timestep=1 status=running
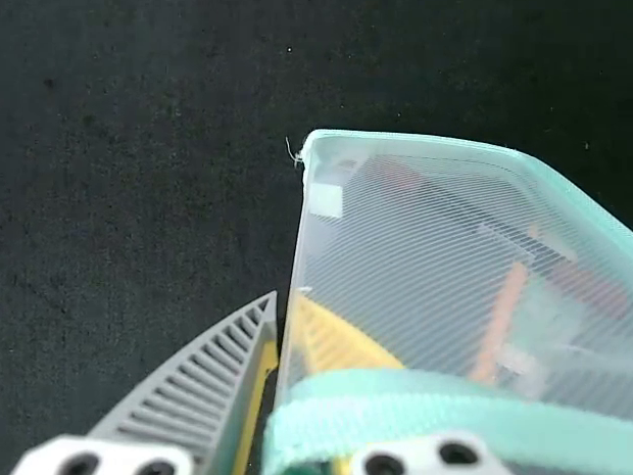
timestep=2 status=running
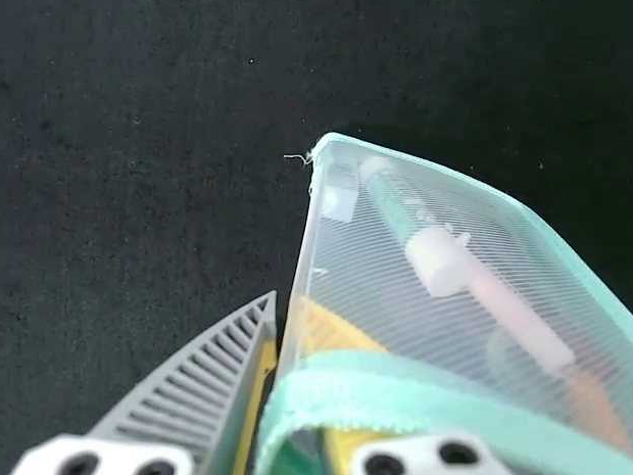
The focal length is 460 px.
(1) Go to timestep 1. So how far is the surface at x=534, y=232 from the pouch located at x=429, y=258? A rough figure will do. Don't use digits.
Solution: two inches
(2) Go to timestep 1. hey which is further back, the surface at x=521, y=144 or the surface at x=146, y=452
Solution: the surface at x=521, y=144
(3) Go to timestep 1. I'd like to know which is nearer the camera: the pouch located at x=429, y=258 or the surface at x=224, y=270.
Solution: the pouch located at x=429, y=258
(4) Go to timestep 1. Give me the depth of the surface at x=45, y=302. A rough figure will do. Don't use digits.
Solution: eleven inches
